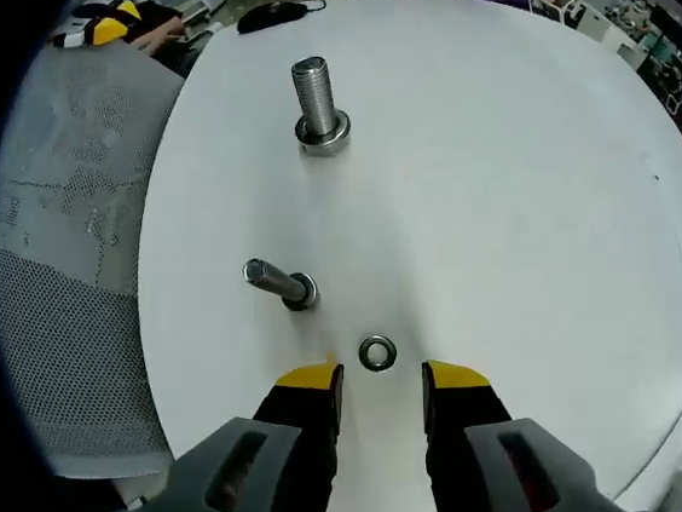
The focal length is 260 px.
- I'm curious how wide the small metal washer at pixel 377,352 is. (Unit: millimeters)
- 20 mm.
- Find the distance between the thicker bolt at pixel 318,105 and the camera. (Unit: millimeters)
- 125 mm.
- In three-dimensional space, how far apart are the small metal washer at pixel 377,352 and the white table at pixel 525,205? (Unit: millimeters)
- 137 mm.
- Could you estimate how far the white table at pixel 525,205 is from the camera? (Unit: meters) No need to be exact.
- 0.15 m.
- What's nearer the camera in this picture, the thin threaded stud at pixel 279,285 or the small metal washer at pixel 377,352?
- The thin threaded stud.
